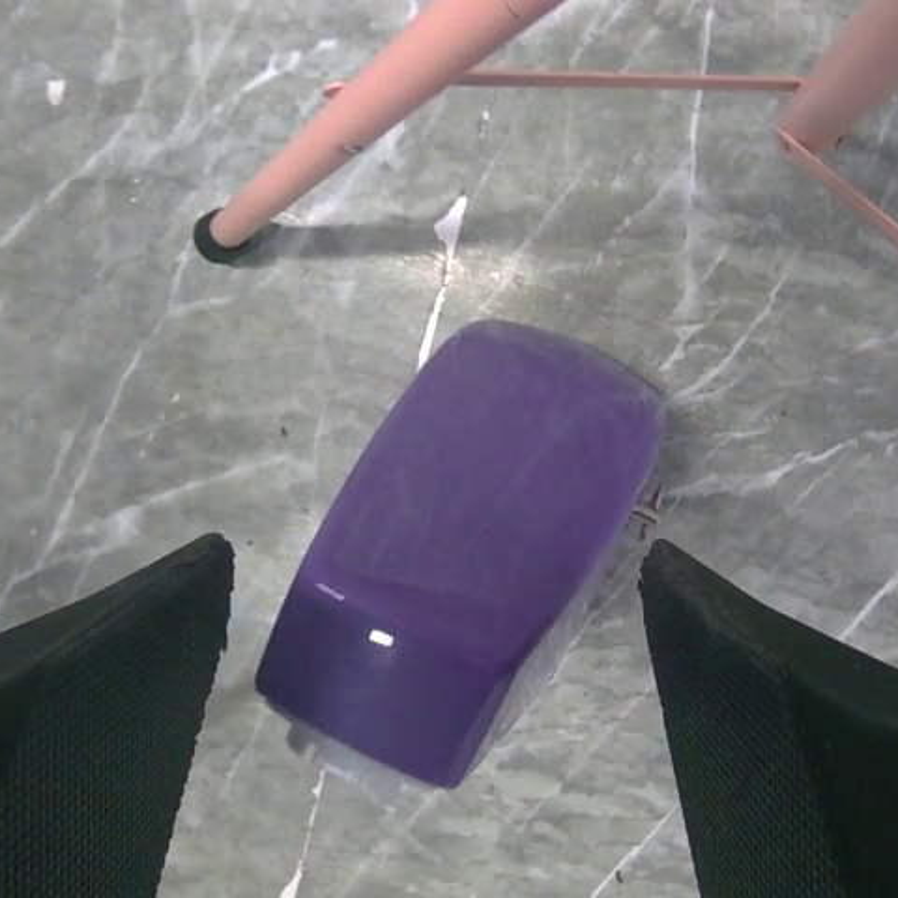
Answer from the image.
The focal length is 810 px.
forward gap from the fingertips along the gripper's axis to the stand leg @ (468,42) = 58 mm.
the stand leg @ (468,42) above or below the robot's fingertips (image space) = Above.
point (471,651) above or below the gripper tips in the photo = Below.
